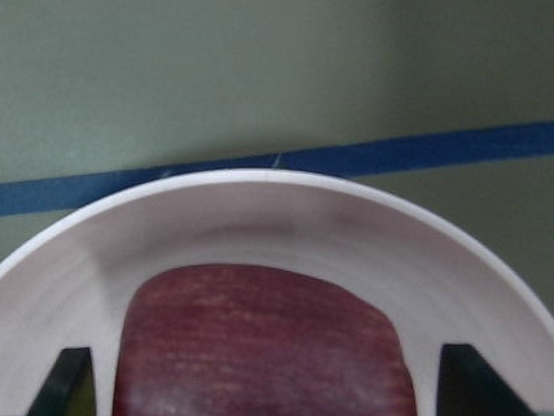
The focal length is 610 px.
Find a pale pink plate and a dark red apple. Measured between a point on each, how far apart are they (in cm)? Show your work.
Pale pink plate: pixel (60, 292), depth ≈ 17.0 cm
Dark red apple: pixel (264, 398), depth ≈ 11.4 cm
Gap across the image ≈ 5.5 cm
Depth gap = 17.0 - 11.4 = 5.6 cm
Distance = sqrt(gap across the image^2 + depth gap^2) = sqrt(5.5^2 + 5.6^2) = 7.8 cm
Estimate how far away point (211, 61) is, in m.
0.174
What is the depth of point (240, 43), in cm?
17.3
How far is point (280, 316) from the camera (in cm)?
12.6
